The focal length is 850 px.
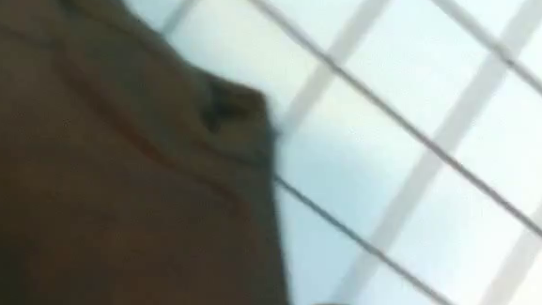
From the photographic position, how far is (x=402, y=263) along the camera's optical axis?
0.27 m

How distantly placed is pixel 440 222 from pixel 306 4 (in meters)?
0.08

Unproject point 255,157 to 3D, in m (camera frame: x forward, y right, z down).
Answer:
(0.239, -0.004, 0.001)

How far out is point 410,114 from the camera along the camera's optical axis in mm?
265

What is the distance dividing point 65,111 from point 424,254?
0.12 metres

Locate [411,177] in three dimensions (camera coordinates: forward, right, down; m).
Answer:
(0.266, 0.044, 0.008)

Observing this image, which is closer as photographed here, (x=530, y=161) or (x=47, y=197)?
(x=47, y=197)

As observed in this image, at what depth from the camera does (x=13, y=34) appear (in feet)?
0.71

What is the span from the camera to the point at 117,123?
0.23 m

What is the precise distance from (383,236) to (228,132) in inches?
2.45

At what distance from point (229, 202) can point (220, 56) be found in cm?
4.2

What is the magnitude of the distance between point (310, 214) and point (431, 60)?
6.1 centimetres

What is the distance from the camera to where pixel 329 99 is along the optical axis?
256 mm

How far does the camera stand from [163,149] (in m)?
0.23

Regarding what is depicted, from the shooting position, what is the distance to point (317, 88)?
25.5 centimetres

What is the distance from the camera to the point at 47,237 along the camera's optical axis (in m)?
0.23

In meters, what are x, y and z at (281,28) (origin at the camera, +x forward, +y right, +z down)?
(0.252, 0.003, -0.037)

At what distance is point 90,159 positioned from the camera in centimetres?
22.8

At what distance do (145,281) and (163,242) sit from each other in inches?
0.47
